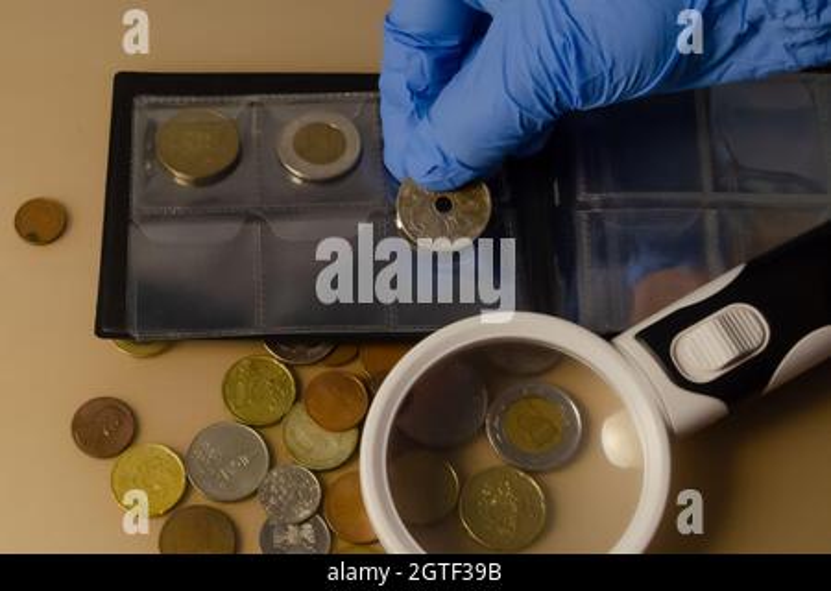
* **the scattered coin at pixel <534, 427> z distance from camera:** 39.3 centimeters
* **the gold coloured coin at pixel <444, 215> depth estimate:** 40.5 centimeters
* **sensor-to-gold coin in album pocket at pixel <198, 146> distance:** 41.1 centimeters
* **camera depth of the clear plastic coin page at pixel <264, 229>:** 40.6 centimeters
* **range to the coin pile at pixel <250, 451>:** 40.3 centimeters
